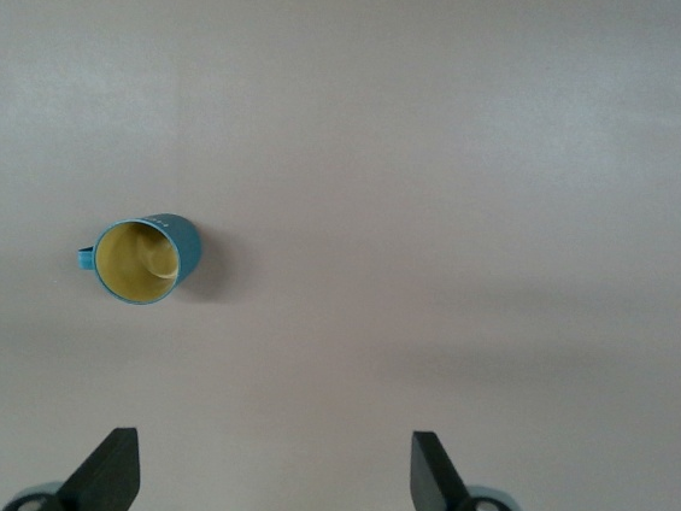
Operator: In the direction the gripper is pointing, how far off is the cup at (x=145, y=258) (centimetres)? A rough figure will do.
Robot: 37
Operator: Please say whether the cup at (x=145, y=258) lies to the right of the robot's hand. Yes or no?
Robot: No
